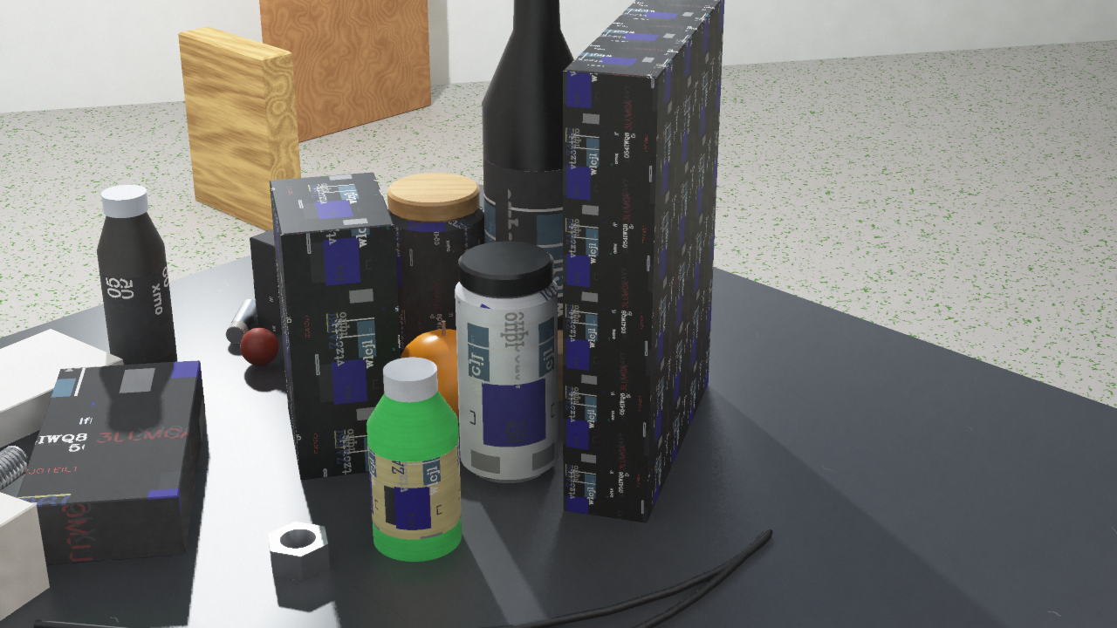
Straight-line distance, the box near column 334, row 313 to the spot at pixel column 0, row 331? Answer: ~228.2 centimetres
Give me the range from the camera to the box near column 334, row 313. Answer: It's about 94.7 centimetres away.
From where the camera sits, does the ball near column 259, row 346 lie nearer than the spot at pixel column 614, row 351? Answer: no
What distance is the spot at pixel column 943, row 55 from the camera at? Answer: The depth is 479.8 centimetres.
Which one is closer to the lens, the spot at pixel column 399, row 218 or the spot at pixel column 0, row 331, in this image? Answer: Closer: the spot at pixel column 399, row 218
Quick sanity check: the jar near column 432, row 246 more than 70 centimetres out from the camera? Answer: yes
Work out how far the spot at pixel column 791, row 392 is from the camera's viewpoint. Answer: 109.6 centimetres, roughly.
